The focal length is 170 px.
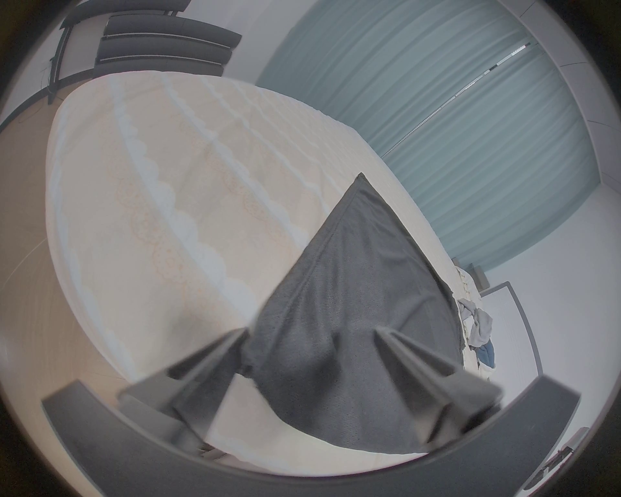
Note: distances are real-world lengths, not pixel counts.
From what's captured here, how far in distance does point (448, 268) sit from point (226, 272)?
3.737ft

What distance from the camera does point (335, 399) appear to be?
0.09 metres

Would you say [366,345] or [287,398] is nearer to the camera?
[287,398]

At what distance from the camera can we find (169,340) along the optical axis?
6.4cm

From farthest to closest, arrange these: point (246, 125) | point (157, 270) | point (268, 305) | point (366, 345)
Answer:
point (246, 125) > point (366, 345) > point (268, 305) > point (157, 270)

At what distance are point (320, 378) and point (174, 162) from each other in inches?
7.60

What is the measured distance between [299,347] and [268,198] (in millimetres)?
127

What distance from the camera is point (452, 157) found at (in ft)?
3.44

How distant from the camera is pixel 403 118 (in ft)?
3.54

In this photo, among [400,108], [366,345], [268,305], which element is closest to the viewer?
[268,305]

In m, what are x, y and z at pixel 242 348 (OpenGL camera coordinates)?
(-0.037, -0.055, -0.081)

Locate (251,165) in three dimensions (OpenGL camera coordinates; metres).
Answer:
(-0.061, 0.087, -0.159)

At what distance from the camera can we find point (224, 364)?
63mm

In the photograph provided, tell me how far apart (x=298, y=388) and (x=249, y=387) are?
0.097ft

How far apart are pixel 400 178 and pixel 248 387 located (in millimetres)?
1689

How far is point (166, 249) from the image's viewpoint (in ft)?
0.26

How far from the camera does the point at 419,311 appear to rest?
237 millimetres

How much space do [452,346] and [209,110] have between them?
65.4 cm

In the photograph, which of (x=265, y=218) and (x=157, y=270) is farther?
(x=265, y=218)

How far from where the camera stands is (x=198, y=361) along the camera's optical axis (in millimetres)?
55

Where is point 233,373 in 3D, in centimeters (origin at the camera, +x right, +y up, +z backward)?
(-3.9, -6.4, -6.9)

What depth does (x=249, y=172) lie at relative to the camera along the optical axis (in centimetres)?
15.3

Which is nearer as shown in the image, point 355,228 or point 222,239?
point 222,239
